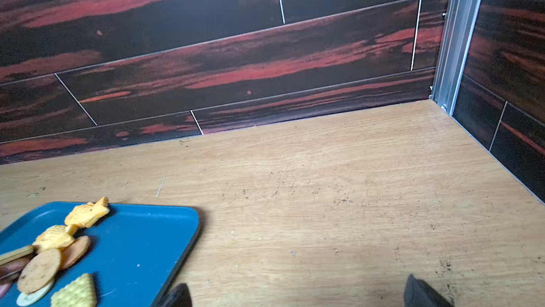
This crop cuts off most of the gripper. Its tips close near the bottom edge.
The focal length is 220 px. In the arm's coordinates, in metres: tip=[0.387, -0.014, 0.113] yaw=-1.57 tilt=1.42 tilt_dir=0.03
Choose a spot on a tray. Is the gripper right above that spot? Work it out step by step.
Tray: pixel (144, 244)
Where the gripper would land: below the image
Gap right in the image: about -0.200 m
Gap up in the image: about 0.116 m
Image right, in the arm's axes = (cos(yaw), sin(yaw)) = (cos(-1.57), sin(-1.57)) = (0.001, -1.000)
Image up, in the arm's axes = (-sin(yaw), cos(yaw)) = (1.000, 0.001)
Move = gap right * image right + gap up * image up = -0.200 * (0.001, -1.000) + 0.116 * (1.000, 0.001) = (0.116, 0.200) m
Target = tip + move = (0.387, -0.014) + (0.116, 0.200) = (0.503, 0.186) m
Distance to move = sqrt(0.116^2 + 0.200^2) = 0.231 m
Lined up (within 0.02 m)? 0.231 >= 0.02, so no
